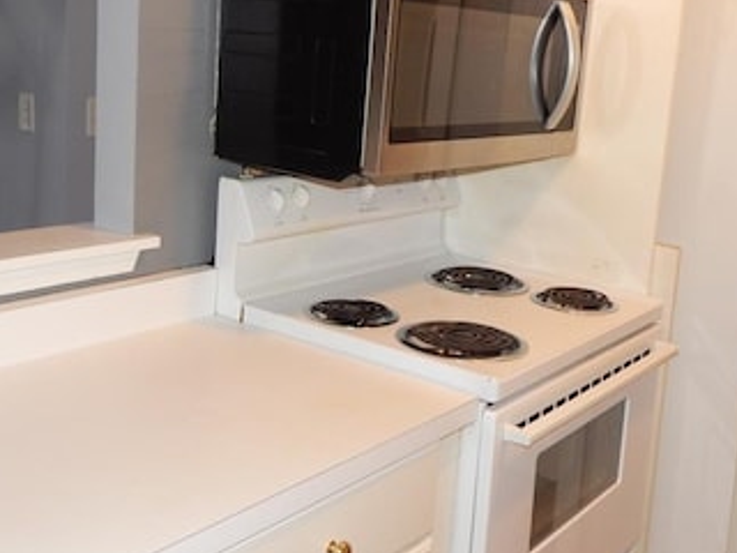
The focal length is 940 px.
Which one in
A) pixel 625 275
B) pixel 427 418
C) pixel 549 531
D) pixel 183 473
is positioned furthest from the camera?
pixel 625 275

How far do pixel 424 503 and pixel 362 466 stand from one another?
22 centimetres

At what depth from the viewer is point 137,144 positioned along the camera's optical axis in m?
1.61

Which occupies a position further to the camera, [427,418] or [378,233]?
[378,233]

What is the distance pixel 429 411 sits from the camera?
1.44 m

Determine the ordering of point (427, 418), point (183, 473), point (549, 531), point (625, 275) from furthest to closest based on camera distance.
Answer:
point (625, 275), point (549, 531), point (427, 418), point (183, 473)

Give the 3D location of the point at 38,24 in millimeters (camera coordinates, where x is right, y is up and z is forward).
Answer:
(-1027, 783, 2859)

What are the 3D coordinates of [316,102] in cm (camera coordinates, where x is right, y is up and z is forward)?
(-8, 28, 152)

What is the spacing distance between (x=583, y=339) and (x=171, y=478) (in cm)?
88

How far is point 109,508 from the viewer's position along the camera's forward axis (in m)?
1.09

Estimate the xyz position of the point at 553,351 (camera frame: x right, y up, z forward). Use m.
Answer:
(0.32, -0.13, 1.67)

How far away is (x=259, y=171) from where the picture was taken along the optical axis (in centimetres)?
178

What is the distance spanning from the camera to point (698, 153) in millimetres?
2116

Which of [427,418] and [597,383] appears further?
[597,383]

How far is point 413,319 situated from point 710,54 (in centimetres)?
91

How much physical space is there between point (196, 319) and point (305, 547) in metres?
0.63

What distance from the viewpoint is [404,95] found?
1.52m

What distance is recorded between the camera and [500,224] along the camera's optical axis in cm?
226

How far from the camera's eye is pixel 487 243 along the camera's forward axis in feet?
7.50

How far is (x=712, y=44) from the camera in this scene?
206cm

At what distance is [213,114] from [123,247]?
307mm

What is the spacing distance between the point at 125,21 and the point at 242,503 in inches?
34.2

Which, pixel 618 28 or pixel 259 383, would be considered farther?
pixel 618 28
